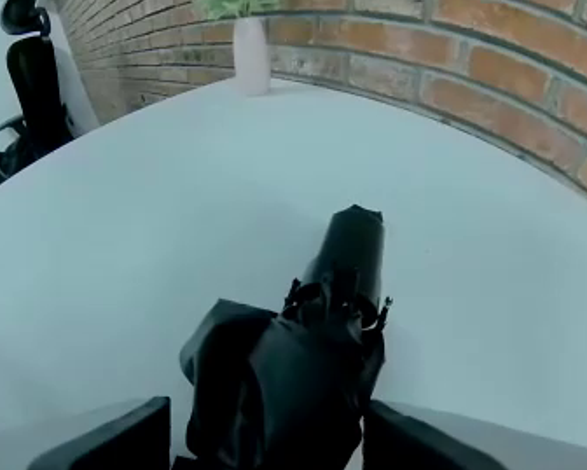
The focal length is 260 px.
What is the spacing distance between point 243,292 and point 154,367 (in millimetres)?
71

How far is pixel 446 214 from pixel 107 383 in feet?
0.933

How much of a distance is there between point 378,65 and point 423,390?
447 mm

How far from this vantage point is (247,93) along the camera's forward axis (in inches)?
17.26

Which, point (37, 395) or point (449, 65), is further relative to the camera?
point (449, 65)

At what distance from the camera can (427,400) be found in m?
0.116

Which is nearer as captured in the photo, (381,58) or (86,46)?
(381,58)

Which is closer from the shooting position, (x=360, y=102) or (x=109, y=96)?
(x=360, y=102)

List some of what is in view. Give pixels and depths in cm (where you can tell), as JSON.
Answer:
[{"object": "folded umbrella", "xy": [292, 380], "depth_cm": 7.9}, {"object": "black office chair", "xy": [28, 67]}, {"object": "white worktop", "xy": [484, 224], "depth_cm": 21.4}, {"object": "white vase", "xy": [248, 53], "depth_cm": 39.2}]

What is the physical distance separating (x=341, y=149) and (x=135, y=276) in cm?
24.6

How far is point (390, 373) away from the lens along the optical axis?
128 mm

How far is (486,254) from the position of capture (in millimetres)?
189

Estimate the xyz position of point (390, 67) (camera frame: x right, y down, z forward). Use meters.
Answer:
(0.154, -0.262, 0.378)

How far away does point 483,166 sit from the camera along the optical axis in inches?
11.22

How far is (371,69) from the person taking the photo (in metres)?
0.401

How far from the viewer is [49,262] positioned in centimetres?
17.7

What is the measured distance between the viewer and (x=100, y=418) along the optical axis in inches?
4.06

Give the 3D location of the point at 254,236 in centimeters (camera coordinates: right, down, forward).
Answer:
(-3.0, 0.1, 19.8)
